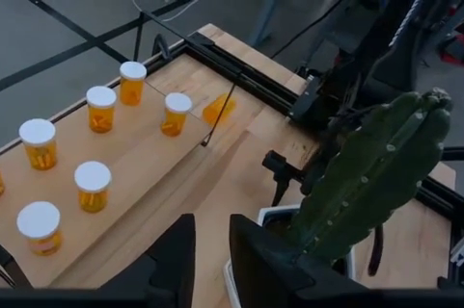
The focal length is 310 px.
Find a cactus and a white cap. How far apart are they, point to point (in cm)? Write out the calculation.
Cactus: at (388, 158), depth ≈ 23.1 cm
White cap: at (92, 174), depth ≈ 39.8 cm
Difference across the image ≈ 27.1 cm
Depth difference = 39.8 - 23.1 = 16.7 cm
Distance = √(difference across the image² + depth difference²) = √(27.1² + 16.7²) = 31.8 cm
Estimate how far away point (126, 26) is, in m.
2.335
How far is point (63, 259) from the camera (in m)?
0.395
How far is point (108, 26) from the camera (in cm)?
228.3
